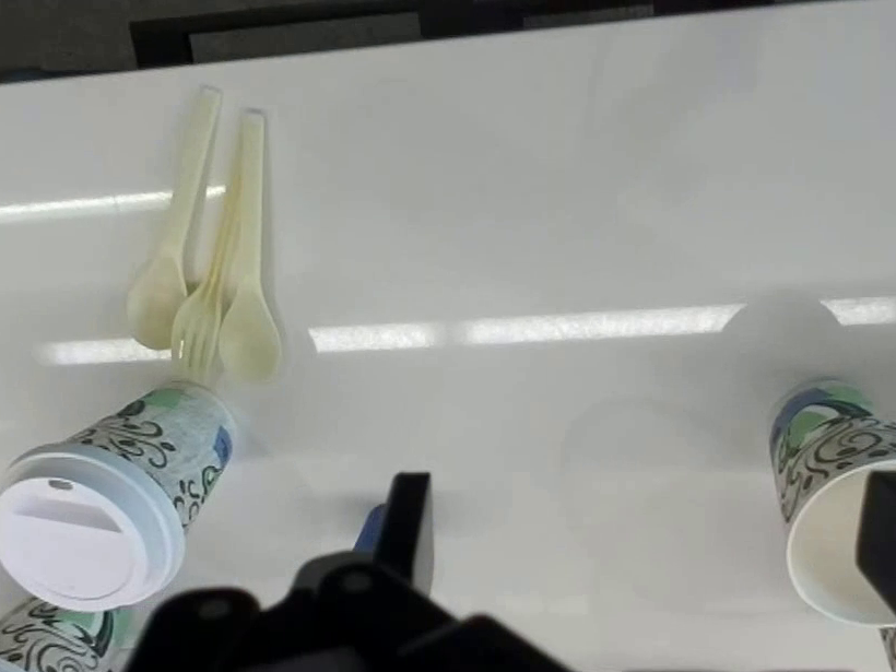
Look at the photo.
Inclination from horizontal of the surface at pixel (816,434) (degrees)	83
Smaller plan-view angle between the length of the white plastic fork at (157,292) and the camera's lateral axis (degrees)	65
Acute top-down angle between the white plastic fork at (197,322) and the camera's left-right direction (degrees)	75
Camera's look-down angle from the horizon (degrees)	68
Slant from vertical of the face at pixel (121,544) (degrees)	89
